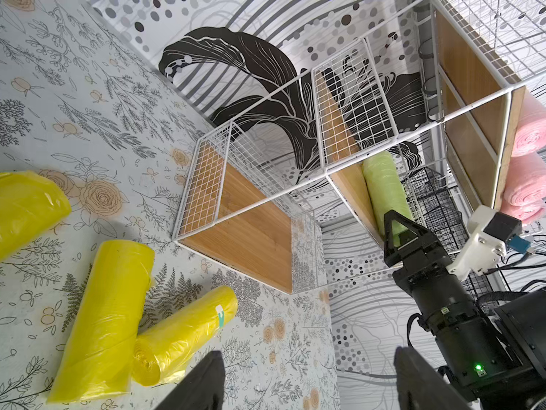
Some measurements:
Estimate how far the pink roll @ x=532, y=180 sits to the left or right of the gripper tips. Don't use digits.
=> Right by twenty-six centimetres.
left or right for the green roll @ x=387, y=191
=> Right.
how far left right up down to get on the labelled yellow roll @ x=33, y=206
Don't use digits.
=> Left by twenty-two centimetres / up by one centimetre.
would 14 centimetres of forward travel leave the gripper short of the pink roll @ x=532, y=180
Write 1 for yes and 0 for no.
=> 1
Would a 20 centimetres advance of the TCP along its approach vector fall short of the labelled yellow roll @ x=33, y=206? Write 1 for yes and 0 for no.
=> 0
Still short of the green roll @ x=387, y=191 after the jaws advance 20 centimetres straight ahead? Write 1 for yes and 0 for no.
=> 1
